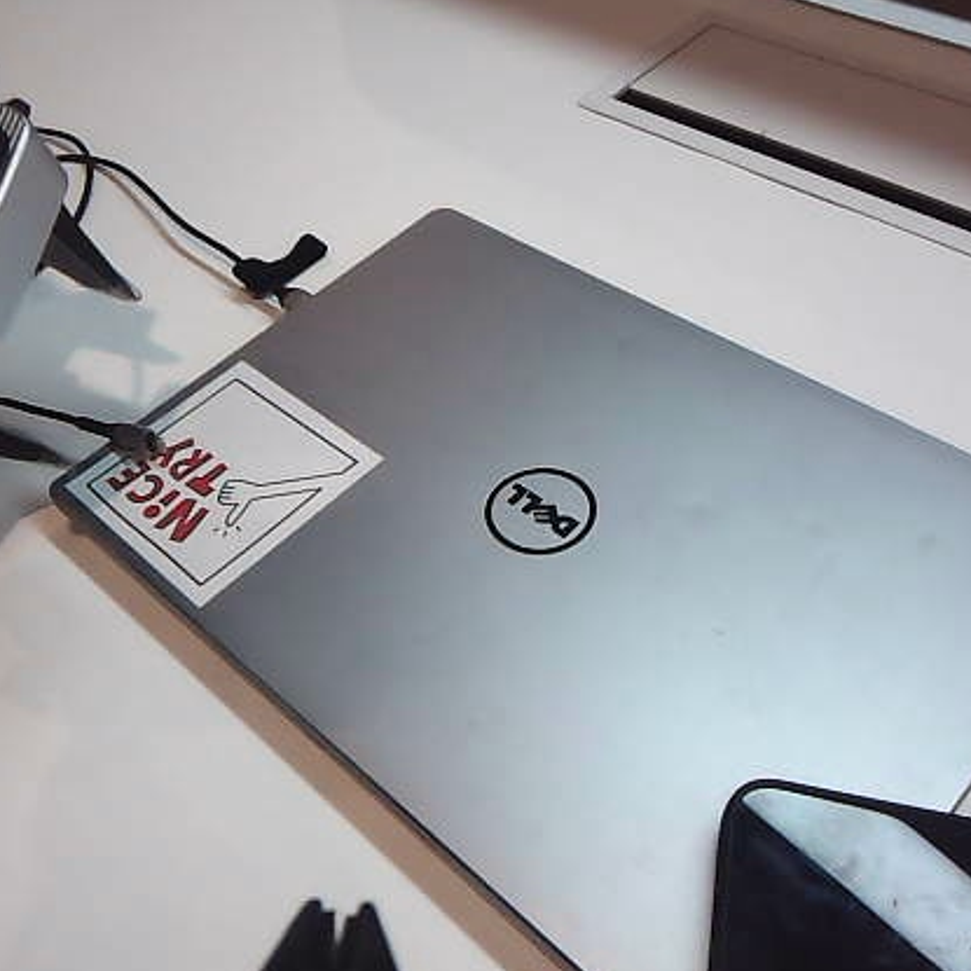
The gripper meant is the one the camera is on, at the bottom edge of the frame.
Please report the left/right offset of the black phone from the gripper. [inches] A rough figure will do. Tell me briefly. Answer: Approximately 5 inches right.
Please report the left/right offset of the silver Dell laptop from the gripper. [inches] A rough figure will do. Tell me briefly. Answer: Approximately 2 inches right.
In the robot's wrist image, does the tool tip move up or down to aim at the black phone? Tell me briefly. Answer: Down, in the camera frame.
